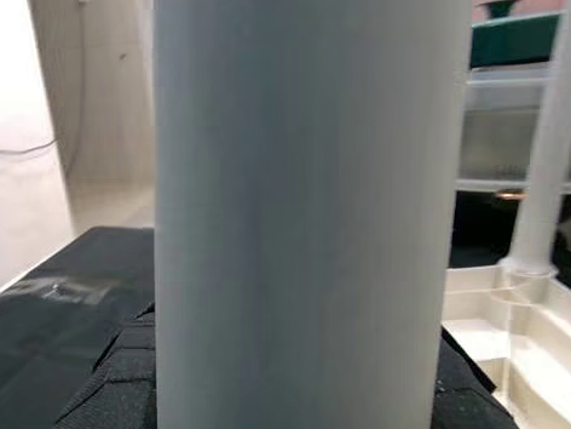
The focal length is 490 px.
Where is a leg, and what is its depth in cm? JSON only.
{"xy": [304, 249], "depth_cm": 5.2}
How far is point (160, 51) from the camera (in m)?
0.057
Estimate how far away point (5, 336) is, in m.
0.619
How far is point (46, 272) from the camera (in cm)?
80.0
